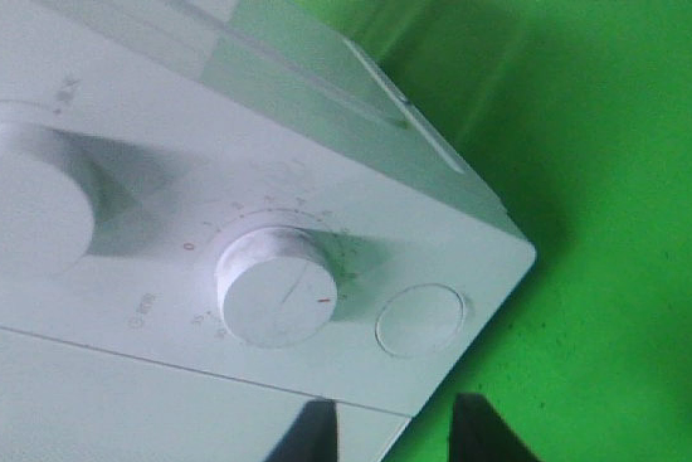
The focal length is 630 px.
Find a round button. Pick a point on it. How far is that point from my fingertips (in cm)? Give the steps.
Where the fingertips would meet: pixel (386, 442), depth ≈ 12.0 cm
Round button: pixel (419, 321), depth ≈ 23.3 cm
Ahead = object depth - fingertip depth = 23.3 - 12.0 = 11.3 cm
Right of the fingertips ≈ 1.2 cm
Down from the fingertips ≈ -1.5 cm
Straight-line distance = √(ahead² + right² + down²) = √(11.3² + 1.2² + (-1.5)²) = 11.5 cm
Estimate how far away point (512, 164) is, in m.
0.291
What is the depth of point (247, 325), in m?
0.196
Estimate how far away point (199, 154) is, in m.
0.176
